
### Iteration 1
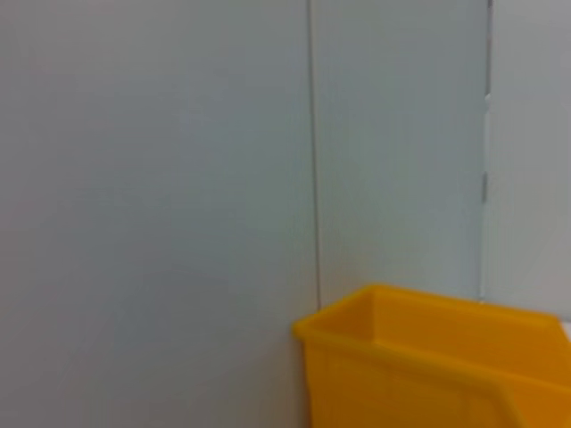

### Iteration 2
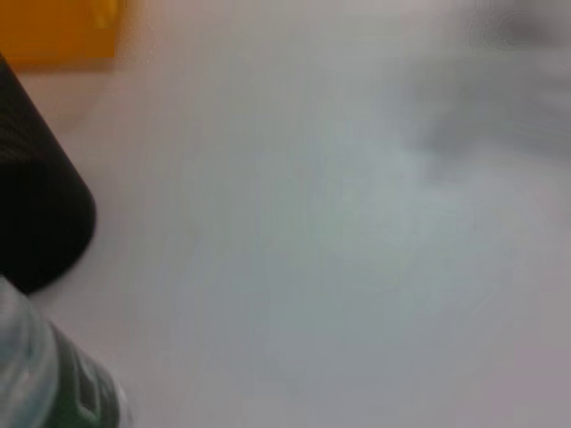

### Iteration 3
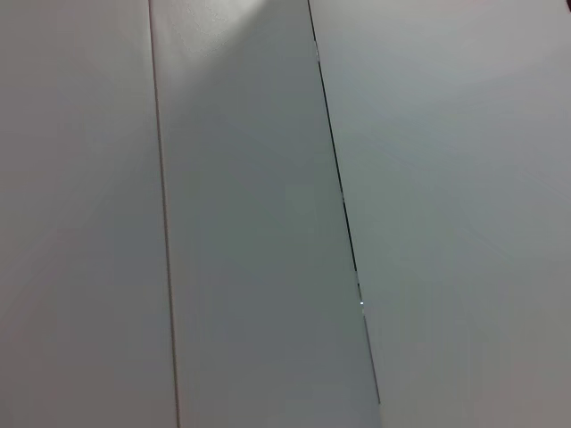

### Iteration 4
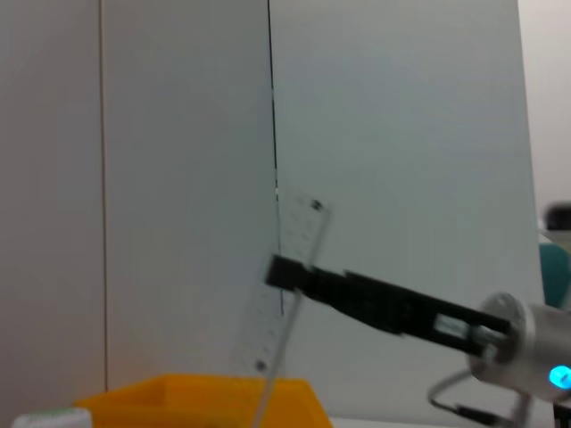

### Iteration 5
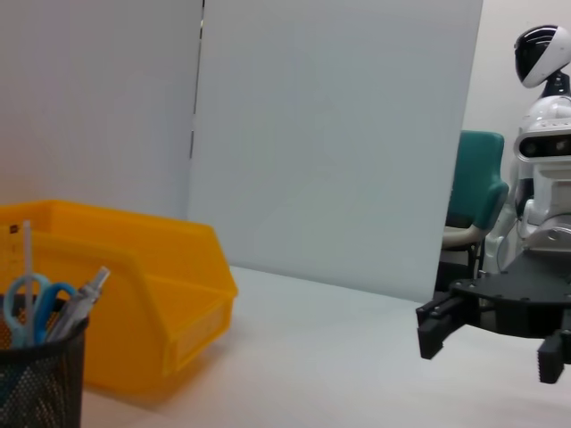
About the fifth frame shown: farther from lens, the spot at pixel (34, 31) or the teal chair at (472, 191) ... teal chair at (472, 191)
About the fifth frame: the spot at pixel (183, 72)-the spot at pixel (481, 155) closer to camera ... spot at pixel (183, 72)
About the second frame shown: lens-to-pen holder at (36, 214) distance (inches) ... 9.5
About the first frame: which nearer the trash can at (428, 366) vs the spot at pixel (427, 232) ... trash can at (428, 366)
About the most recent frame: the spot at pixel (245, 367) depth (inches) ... 20.0
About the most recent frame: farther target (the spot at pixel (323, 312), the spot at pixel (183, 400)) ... spot at pixel (323, 312)
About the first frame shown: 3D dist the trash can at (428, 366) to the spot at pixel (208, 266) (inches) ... 7.1
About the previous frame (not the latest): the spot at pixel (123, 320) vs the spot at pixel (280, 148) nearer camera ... spot at pixel (123, 320)
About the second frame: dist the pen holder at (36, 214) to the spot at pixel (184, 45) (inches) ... 7.1
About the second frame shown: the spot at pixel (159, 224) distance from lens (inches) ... 11.6
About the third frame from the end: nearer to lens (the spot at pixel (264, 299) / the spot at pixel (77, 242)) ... spot at pixel (77, 242)
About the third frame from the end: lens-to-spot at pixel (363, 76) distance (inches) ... 37.2
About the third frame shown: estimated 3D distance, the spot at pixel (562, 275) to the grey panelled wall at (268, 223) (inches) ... 15.4
